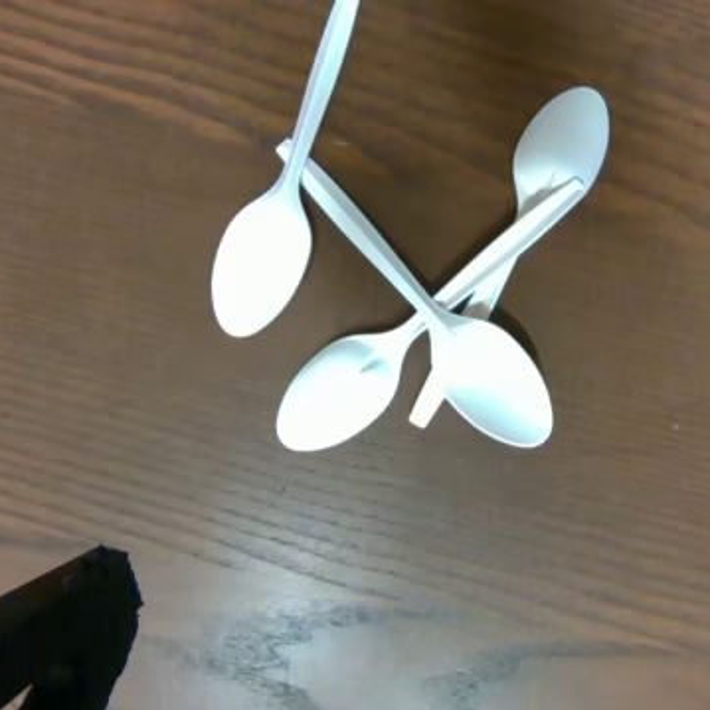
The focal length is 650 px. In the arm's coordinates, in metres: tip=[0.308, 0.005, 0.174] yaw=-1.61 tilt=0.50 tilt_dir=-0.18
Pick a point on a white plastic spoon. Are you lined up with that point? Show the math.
White plastic spoon: pixel (343, 386)
Going straight down, the gripper lands at: (392, 451)
Error right in the picture ≈ -0.021 m
Error up in the picture ≈ 0.027 m
Picture right, in the arm's axes = (cos(yaw), sin(yaw)) = (cos(-1.61), sin(-1.61)) = (-0.039, -0.999)
Picture up, in the arm's axes = (-sin(yaw), cos(yaw)) = (0.999, -0.039)
Move = error right × picture right + error up × picture up = -0.021 × (-0.039, -0.999) + 0.027 × (0.999, -0.039) = (0.028, 0.020) m
Goal = tip + move = (0.308, 0.005) + (0.028, 0.020) = (0.336, 0.025) m
Distance to move = √(0.028² + 0.020²) = 0.034 m
Lined up (within 0.02 m)? 0.034 ≥ 0.02, so no
